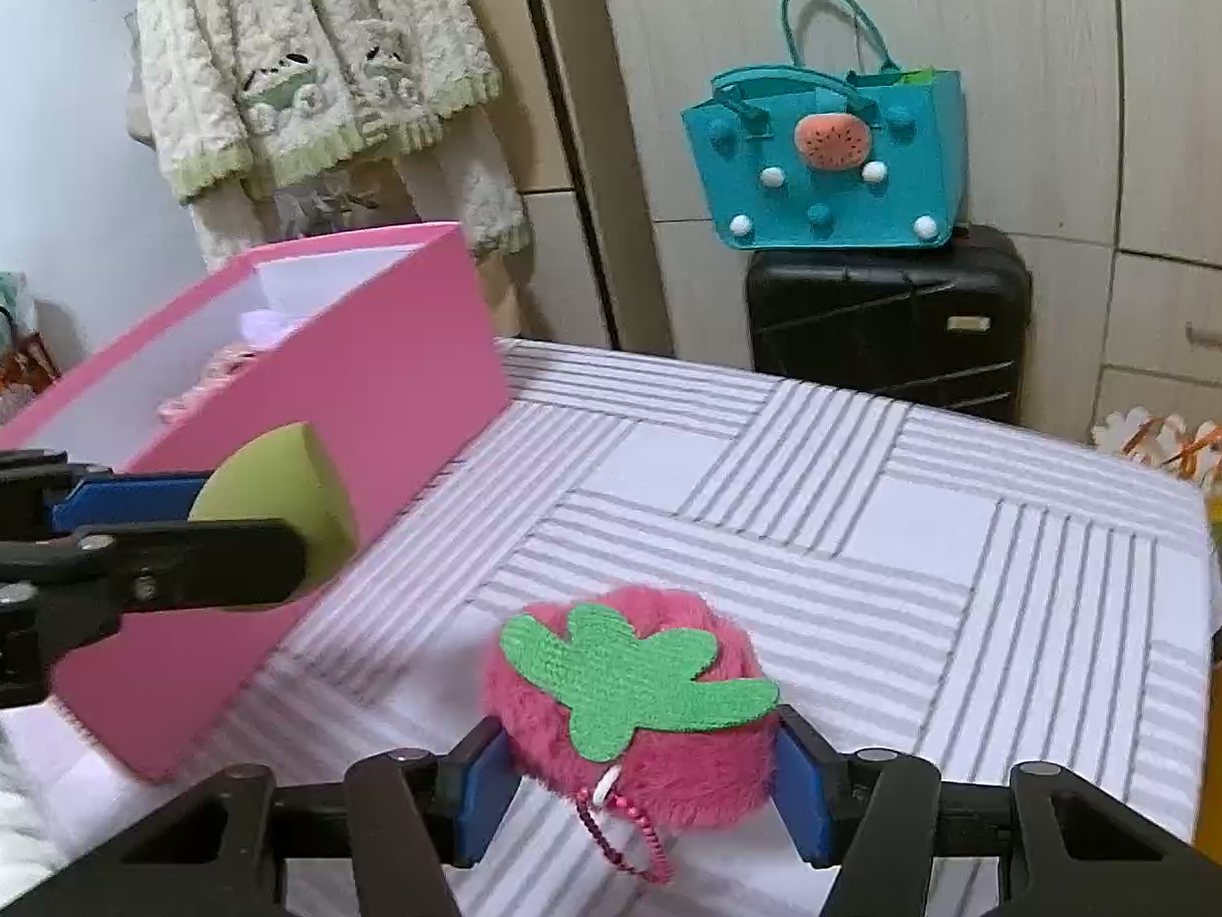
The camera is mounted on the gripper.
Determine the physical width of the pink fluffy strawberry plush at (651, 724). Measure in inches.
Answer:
2.0in
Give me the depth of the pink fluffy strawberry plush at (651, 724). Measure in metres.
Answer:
0.134m
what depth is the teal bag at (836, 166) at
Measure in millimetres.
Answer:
701mm
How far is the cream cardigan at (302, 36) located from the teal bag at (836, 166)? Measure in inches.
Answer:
29.0in
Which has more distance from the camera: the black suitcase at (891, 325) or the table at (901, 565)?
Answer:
the black suitcase
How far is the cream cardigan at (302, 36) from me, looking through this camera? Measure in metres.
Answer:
0.756m
